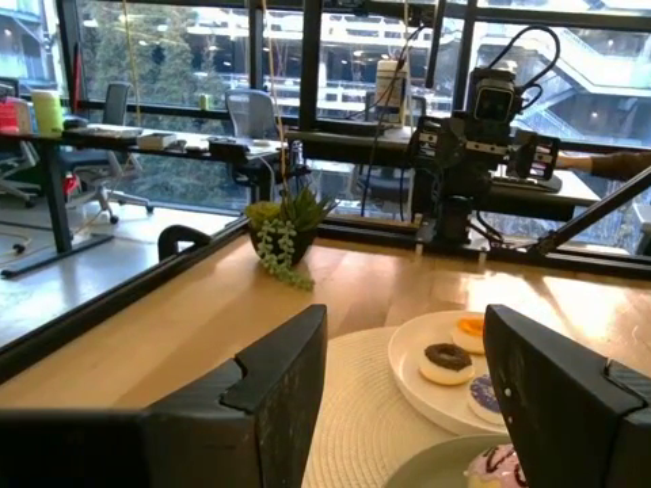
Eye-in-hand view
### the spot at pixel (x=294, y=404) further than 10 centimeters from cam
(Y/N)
N.

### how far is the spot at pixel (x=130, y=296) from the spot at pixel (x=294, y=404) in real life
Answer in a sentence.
A string stretched from the spot at pixel (x=294, y=404) to the spot at pixel (x=130, y=296) would measure 51.5 centimeters.

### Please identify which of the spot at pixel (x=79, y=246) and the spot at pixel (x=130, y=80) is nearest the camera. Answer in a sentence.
Weighing the spot at pixel (x=79, y=246) against the spot at pixel (x=130, y=80) for camera distance, the nearer is the spot at pixel (x=79, y=246).

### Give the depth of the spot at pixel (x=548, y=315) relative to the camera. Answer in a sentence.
The distance between the lens and the spot at pixel (x=548, y=315) is 53.7 centimeters.

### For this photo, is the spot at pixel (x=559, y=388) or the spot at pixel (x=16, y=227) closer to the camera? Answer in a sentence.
Comparing how far the spot at pixel (x=559, y=388) and the spot at pixel (x=16, y=227) are from the camera, the nearer is the spot at pixel (x=559, y=388).

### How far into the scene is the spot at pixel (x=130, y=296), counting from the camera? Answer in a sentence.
The picture puts the spot at pixel (x=130, y=296) at a depth of 53.8 centimeters.

